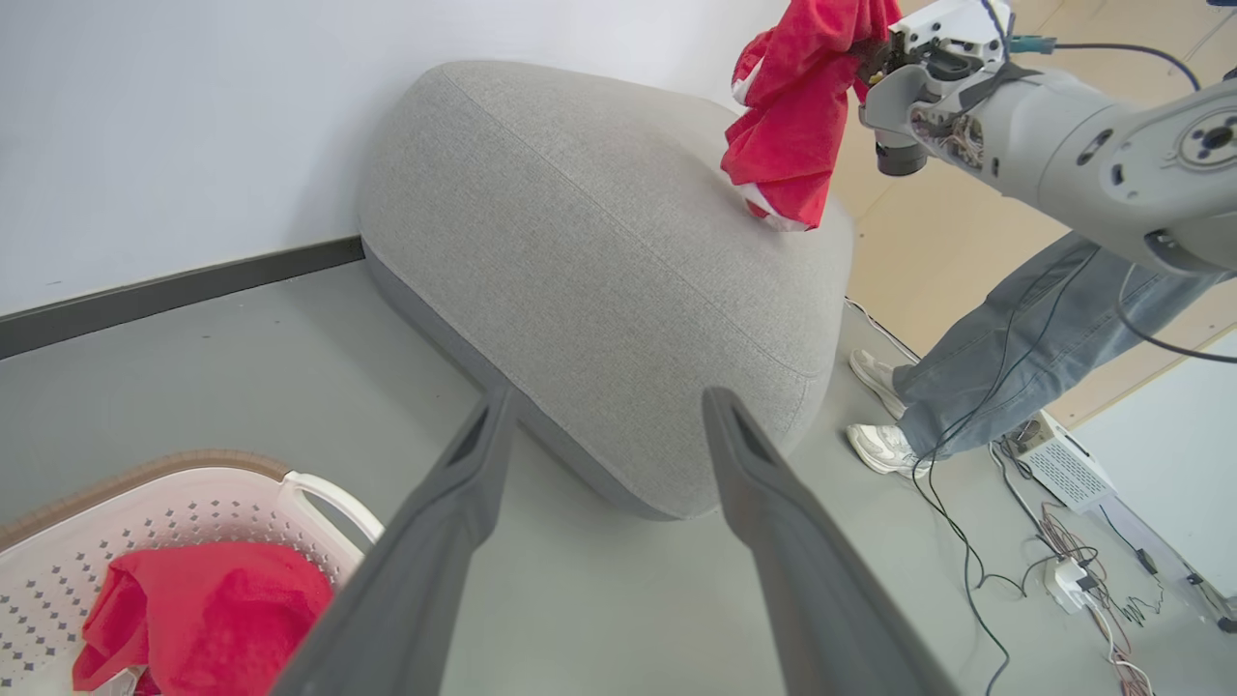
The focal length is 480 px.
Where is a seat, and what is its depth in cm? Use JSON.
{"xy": [598, 262], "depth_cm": 44.6}
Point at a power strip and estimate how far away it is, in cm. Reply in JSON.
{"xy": [1067, 586], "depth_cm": 110.5}
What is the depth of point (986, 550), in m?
1.090
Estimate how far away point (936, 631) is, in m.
0.801
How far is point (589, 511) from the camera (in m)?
0.611
